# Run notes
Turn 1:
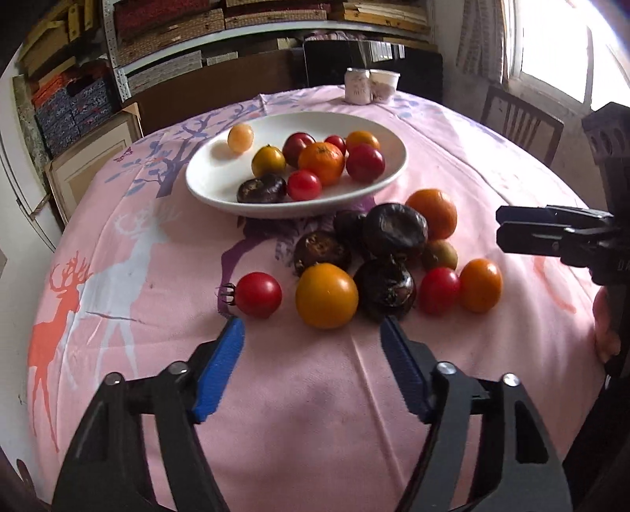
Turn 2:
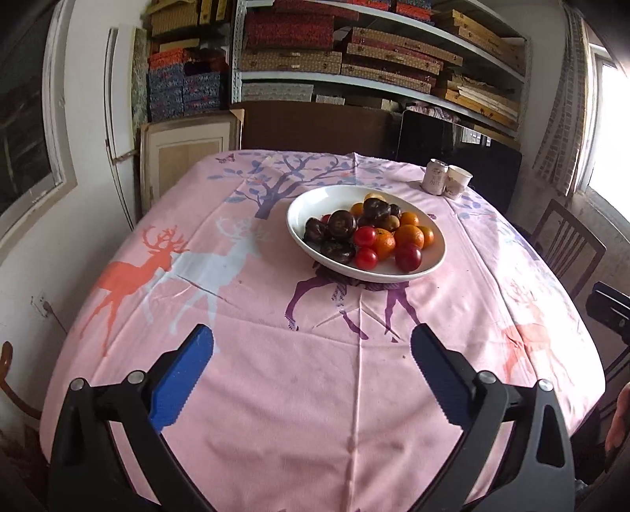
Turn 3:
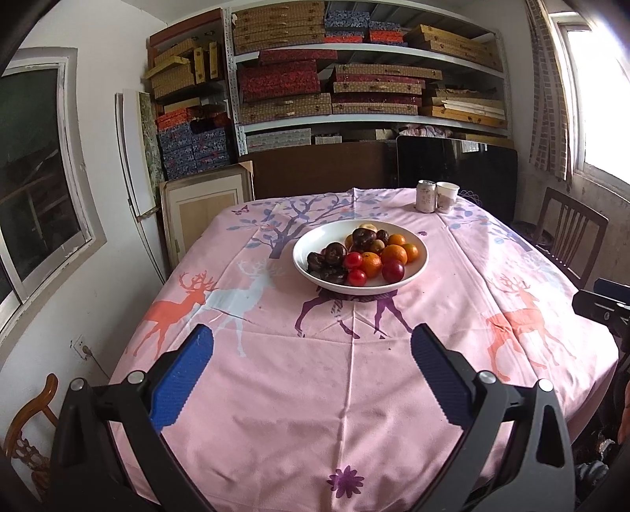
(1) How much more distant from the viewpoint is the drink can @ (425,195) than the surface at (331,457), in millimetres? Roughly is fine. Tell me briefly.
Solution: Approximately 472mm.
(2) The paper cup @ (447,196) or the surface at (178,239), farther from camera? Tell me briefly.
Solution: The surface at (178,239), it's more distant.
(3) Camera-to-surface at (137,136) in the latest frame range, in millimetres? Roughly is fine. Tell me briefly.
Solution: Roughly 1080mm from the viewpoint.
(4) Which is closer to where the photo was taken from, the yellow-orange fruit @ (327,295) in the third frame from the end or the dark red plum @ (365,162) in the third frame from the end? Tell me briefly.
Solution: The yellow-orange fruit is nearer the lens.
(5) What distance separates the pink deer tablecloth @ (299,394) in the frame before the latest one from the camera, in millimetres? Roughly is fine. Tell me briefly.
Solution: Estimated at 191mm.
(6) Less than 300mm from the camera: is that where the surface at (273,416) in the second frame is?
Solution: yes
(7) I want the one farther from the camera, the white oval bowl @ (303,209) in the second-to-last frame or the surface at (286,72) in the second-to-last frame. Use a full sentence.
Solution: That would be the surface at (286,72) in the second-to-last frame.
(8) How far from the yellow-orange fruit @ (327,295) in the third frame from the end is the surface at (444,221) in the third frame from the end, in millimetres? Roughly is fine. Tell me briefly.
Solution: Around 108mm, point to point.
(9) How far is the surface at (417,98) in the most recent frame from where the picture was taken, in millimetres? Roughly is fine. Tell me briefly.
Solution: It's about 1182mm away.
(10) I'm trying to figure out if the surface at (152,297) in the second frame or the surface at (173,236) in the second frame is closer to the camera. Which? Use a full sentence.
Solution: Pretty sure it's the surface at (152,297) in the second frame.
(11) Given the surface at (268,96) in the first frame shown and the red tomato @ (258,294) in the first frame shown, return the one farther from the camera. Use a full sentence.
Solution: The surface at (268,96) in the first frame shown is more distant.
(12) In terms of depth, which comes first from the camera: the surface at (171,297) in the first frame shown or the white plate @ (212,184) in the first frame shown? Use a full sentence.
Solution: The surface at (171,297) in the first frame shown sits closer.
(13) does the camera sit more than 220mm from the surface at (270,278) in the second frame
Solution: yes
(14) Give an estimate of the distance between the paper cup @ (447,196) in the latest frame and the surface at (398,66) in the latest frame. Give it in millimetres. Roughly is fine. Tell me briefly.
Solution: Best guess: 1142mm.
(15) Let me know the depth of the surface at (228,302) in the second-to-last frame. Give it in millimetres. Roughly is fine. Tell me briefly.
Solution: I'd say 264mm.
